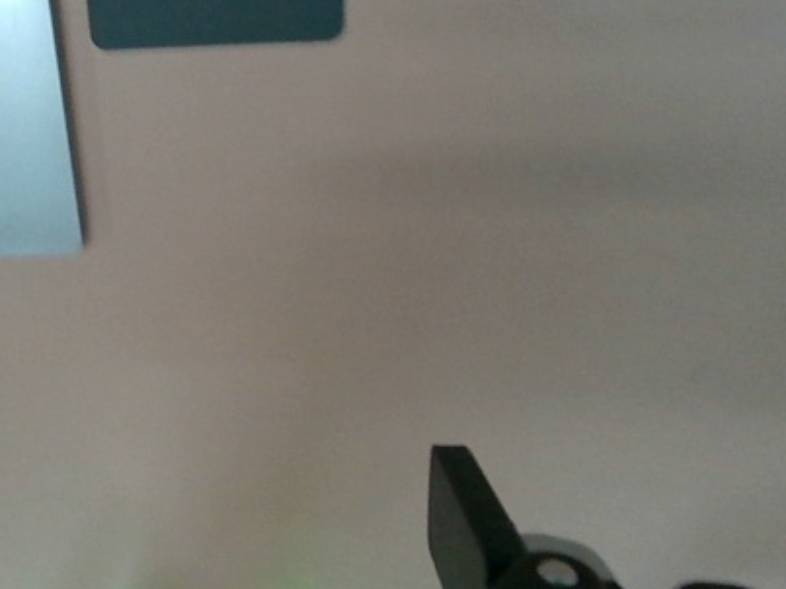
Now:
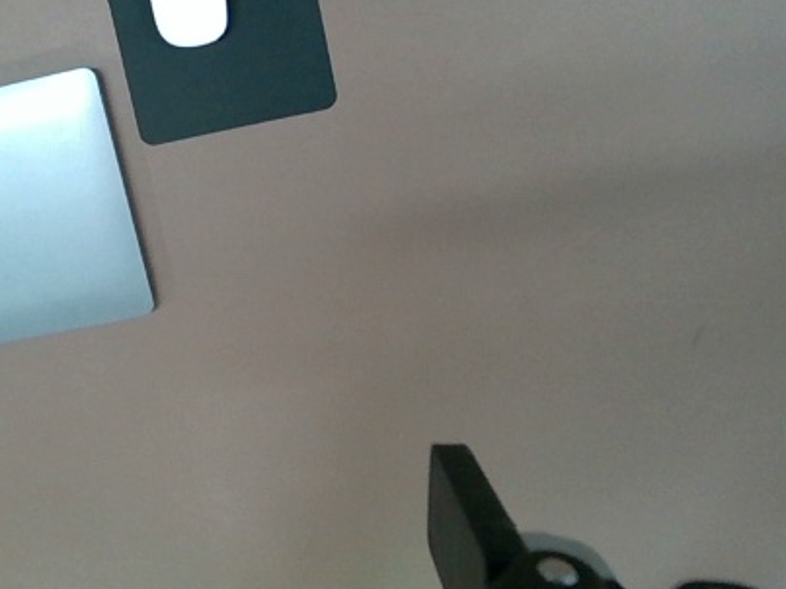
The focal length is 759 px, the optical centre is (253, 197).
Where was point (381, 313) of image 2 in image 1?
[349, 292]
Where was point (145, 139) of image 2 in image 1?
[96, 41]
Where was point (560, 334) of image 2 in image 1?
[549, 347]
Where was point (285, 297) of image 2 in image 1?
[240, 257]
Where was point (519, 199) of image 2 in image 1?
[539, 189]
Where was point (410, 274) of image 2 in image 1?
[392, 254]
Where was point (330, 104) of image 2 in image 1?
[334, 35]
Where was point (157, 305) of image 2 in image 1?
[85, 243]
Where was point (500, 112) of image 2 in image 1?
[540, 80]
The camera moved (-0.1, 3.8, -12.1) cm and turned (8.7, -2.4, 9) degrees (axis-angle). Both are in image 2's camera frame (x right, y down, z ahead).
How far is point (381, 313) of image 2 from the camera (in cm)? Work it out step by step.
Match in image 1: (349, 292)
Lens distortion: small
Corrected for the turn = (349, 292) rotated by (-8.7, 2.4, -9) degrees = (408, 393)
Shift in y = 393 - 313 = 80 px
Pixels from centre = 393 - 197 = 196 px
Depth = (focal length · move down - pixels from centre · move ahead) / shift = (759 · 3.8 - 196 · (-12.1)) / 80 = (2884.2 - (-2371.6)) / 80 = 5255.8 / 80 = 65.7 cm
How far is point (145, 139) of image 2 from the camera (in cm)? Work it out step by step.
Match in image 1: (96, 41)
Lens distortion: small
Corrected for the turn = (96, 41) rotated by (-8.7, 2.4, -9) degrees = (118, 182)
Shift in y = 182 - 139 = 43 px
Pixels from centre = 182 - 197 = -15 px
Depth = (focal length · move down - pixels from centre · move ahead) / shift = (759 · 3.8 - (-15) · (-12.1)) / 43 = (2884.2 - 181.5) / 43 = 2702.7 / 43 = 62.9 cm
